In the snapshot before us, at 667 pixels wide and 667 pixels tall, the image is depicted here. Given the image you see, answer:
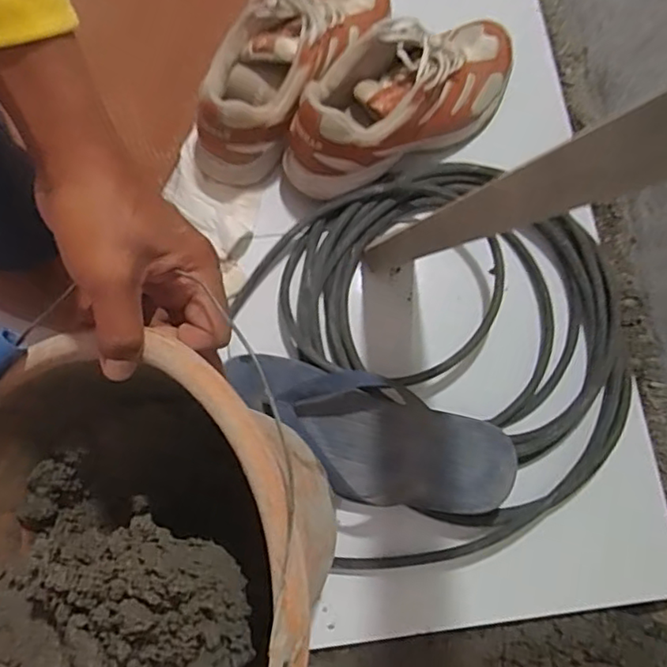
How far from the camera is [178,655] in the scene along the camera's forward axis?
1.036 ft

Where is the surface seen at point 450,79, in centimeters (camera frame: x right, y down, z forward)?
(11.7, -25.3, 60.5)

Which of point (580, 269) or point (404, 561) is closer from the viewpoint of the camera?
point (404, 561)

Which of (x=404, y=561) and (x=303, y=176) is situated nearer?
(x=404, y=561)

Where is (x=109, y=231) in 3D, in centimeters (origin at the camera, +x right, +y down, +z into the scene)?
(-11.3, -5.1, 30.5)

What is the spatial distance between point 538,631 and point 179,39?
756mm

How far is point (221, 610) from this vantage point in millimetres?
322

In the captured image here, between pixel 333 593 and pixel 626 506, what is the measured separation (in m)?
0.293

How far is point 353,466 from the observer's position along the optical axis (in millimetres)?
556

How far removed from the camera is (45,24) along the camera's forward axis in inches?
11.34

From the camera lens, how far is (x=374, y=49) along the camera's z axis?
0.586m

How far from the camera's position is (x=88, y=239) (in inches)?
12.05

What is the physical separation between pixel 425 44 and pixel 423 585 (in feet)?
1.651

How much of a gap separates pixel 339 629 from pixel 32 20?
1.673ft

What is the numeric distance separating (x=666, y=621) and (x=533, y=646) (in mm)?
141

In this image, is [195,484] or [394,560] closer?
[195,484]

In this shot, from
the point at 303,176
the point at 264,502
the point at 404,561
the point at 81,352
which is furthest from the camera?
the point at 303,176

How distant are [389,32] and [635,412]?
44.0 centimetres

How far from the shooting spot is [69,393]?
418 millimetres

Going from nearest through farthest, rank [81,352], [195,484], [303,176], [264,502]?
[264,502] < [81,352] < [195,484] < [303,176]

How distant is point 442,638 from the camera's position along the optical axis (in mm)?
546

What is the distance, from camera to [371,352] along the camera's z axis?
25.46 inches

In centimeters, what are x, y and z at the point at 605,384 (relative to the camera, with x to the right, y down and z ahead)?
(26.2, 4.9, 58.3)
